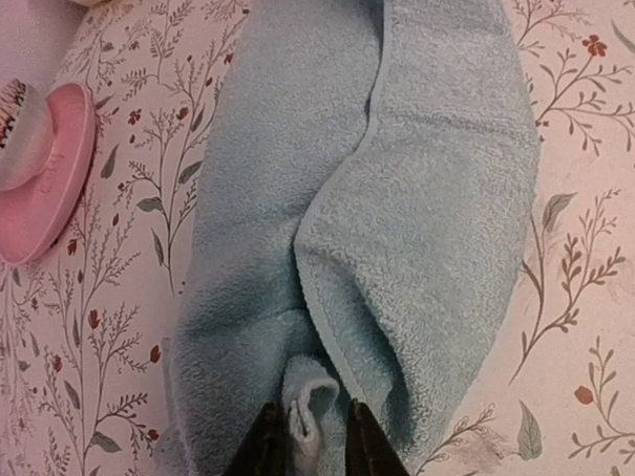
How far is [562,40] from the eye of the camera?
162mm

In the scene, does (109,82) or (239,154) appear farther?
(109,82)

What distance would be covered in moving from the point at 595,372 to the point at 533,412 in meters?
0.036

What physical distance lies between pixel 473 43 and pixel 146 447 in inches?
13.01

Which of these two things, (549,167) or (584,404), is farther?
(549,167)

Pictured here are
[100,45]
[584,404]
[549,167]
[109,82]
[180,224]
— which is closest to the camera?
[584,404]

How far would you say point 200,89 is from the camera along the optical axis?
0.247 m

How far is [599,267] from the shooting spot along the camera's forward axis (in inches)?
5.35

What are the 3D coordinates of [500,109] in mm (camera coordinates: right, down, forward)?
(92, -64, 156)

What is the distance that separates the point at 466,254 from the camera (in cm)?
14.1

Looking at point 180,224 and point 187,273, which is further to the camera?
point 180,224

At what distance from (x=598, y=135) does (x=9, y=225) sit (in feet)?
1.691

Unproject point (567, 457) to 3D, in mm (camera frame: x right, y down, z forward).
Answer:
(121, 106, 121)

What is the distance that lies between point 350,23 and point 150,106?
17.4 cm

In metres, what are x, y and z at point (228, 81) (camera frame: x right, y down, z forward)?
(-0.061, -0.107, 0.223)

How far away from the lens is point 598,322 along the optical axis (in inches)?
5.15

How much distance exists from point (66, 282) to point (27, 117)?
0.163m

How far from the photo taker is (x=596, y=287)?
135 mm

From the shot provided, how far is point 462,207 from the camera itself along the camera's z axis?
0.146m

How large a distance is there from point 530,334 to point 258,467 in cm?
13.7

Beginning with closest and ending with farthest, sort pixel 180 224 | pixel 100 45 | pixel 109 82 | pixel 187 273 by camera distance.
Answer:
pixel 187 273
pixel 180 224
pixel 109 82
pixel 100 45

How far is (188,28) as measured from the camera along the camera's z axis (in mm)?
275

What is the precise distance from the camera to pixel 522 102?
15.5 cm
